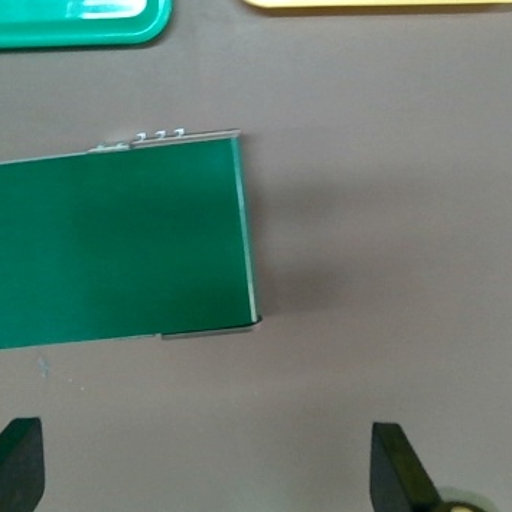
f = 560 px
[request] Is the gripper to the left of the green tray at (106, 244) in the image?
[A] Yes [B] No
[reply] B
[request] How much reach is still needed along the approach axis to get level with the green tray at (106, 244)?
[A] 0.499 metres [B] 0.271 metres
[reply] B
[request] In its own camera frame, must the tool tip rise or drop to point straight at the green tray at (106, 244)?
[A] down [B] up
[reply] B
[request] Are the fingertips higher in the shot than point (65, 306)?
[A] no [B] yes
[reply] A
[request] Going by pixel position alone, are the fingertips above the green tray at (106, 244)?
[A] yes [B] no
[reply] B
